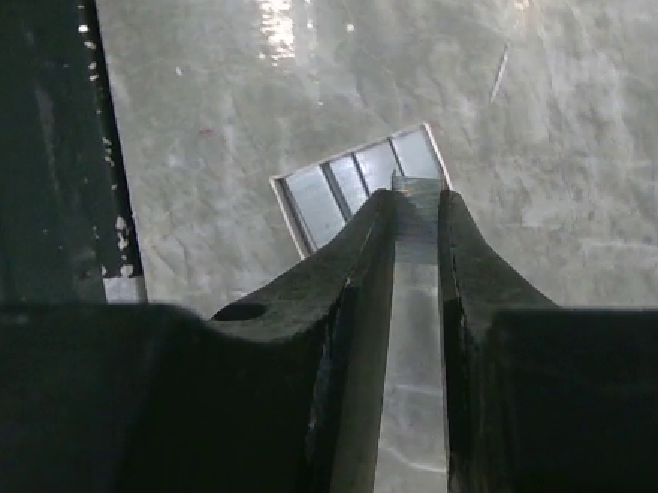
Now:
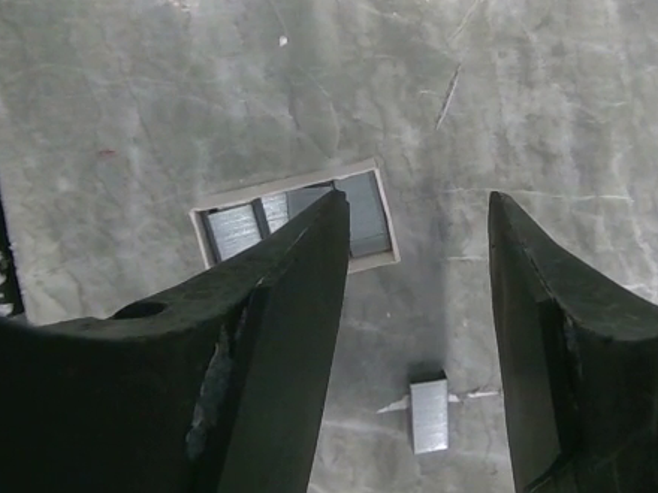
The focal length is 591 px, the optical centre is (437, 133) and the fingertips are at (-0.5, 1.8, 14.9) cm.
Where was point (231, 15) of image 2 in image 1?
[305, 8]
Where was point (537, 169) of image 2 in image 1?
[590, 136]
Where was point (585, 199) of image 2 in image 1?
[641, 165]
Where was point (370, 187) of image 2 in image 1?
[430, 156]
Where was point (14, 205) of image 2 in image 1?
[134, 179]
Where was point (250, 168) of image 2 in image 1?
[325, 142]
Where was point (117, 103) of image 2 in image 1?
[214, 89]
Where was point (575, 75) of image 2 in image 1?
[620, 44]
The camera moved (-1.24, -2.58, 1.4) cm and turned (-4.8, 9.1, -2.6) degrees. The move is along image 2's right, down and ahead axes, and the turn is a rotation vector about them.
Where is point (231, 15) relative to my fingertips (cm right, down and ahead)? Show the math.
Match in image 1: (305, 8)
Lens distortion: small
Without the rotation = (305, 8) rotated by (4.8, -9.1, 2.6) degrees = (205, -61)
Disparity in y = -61 - 15 = -76 px
Pixels from centre = -61 - 133 = -194 px
Depth = (focal length * move down - pixels from centre * move ahead) / disparity = (591 * (-2.58) - (-194) * 1.4) / (-76) = (-1524.78 - (-271.6)) / (-76) = -1253.18 / (-76) = 16.5 cm
Right of the camera = (x - centre x) * depth / focal length = (231 - 437) * 16.5 / 591 = -5.8 cm
Down from the camera = (y - centre y) * depth / focal length = (15 - 133) * 16.5 / 591 = -3.3 cm
Offset = (right, down, depth) - fingertips = (-5.8, -3.3, 16.5) - (-0.5, 1.8, 14.9) = (-5.3, -5.1, 1.6) cm
If I closed now, would that point be between the fingertips? no
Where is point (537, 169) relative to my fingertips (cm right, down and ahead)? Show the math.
Match in image 1: (590, 136)
Lens distortion: small
Without the rotation = (590, 136) rotated by (4.8, -9.1, 2.6) degrees = (494, 92)
Disparity in y = 92 - 169 = -77 px
Pixels from centre = 92 - 133 = -41 px
Depth = (focal length * move down - pixels from centre * move ahead) / disparity = (591 * (-2.58) - (-41) * 1.4) / (-77) = (-1524.78 - (-57.4)) / (-77) = -1467.38 / (-77) = 19.1 cm
Right of the camera = (x - centre x) * depth / focal length = (537 - 437) * 19.1 / 591 = 3.2 cm
Down from the camera = (y - centre y) * depth / focal length = (169 - 133) * 19.1 / 591 = 1.2 cm
Offset = (right, down, depth) - fingertips = (3.2, 1.2, 19.1) - (-0.5, 1.8, 14.9) = (3.7, -0.6, 4.2) cm
If I closed now, would that point be between the fingertips? no
